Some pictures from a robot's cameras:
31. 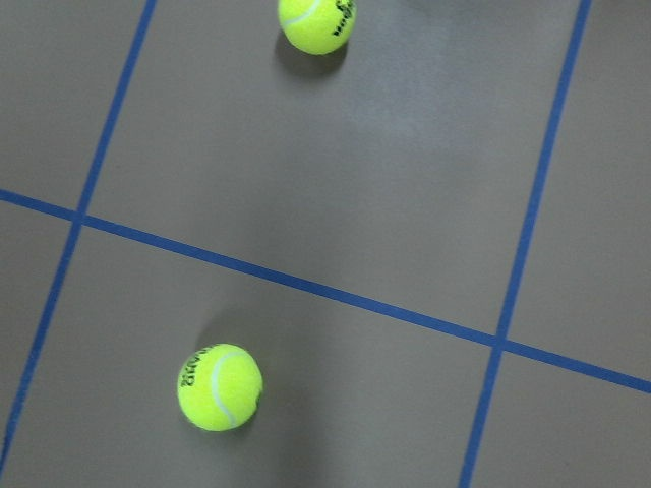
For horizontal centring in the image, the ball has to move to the right.
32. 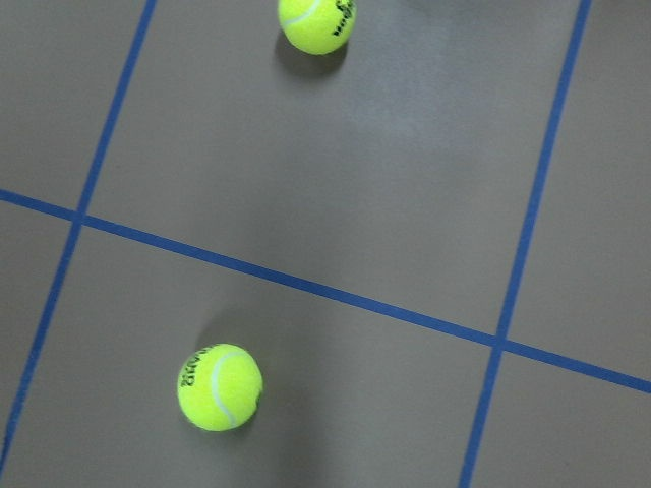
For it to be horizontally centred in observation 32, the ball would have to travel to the right.
